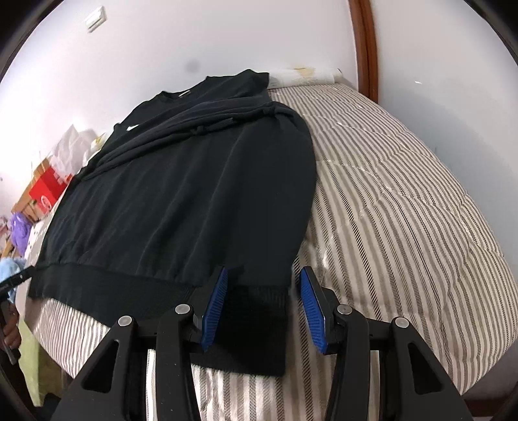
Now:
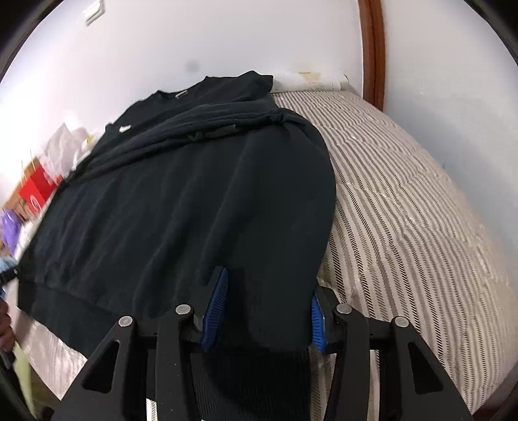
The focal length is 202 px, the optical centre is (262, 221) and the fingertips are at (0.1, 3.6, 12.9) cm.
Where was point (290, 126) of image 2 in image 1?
[280, 117]
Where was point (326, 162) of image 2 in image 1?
[310, 146]
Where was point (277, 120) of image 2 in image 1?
[269, 112]
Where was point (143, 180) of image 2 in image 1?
[149, 171]
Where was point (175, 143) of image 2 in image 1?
[178, 137]
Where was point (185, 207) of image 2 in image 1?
[185, 192]
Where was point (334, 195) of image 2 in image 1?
[316, 175]
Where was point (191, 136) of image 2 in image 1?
[193, 130]
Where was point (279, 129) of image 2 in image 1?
[271, 120]
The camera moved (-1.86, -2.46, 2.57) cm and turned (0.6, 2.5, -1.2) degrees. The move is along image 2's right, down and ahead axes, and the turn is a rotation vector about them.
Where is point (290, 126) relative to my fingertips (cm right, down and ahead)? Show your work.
In image 1: (280, 117)
Lens distortion: noticeable, but triangulation still works here
Without the rotation = (280, 117) rotated by (-0.6, -2.5, 1.2) degrees = (273, 120)
Disparity in x = 273 - 290 = -17 px
Pixels from centre = 273 - 262 = 11 px
Depth = (focal length * move right - pixels from centre * move ahead) / disparity = (202 * (-1.86) - 11 * 2.57) / (-17) = (-375.72 - 28.27) / (-17) = -403.99 / (-17) = 23.8 cm
Right of the camera: about 3.6 cm
Down from the camera: about -12.2 cm
From the fingertips = (right, down, depth) - fingertips = (3.6, -12.2, 23.8) - (0.1, 3.6, 12.9) = (3.5, -15.8, 10.9) cm
If I closed now, would that point be between the fingertips? no
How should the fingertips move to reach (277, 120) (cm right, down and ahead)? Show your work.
In image 1: (269, 112)
Lens distortion: noticeable, but triangulation still works here
Without the rotation = (269, 112) rotated by (-0.6, -2.5, 1.2) degrees = (262, 115)
Disparity in x = 262 - 277 = -15 px
Pixels from centre = 262 - 262 = 0 px
Depth = (focal length * move right - pixels from centre * move ahead) / disparity = (202 * (-1.86) - 0 * 2.57) / (-15) = (-375.72 - 0) / (-15) = -375.72 / (-15) = 25.0 cm
Right of the camera: about 2.0 cm
Down from the camera: about -13.6 cm
From the fingertips = (right, down, depth) - fingertips = (2.0, -13.6, 25.0) - (0.1, 3.6, 12.9) = (1.9, -17.2, 12.1) cm
If I closed now, would that point be between the fingertips? no
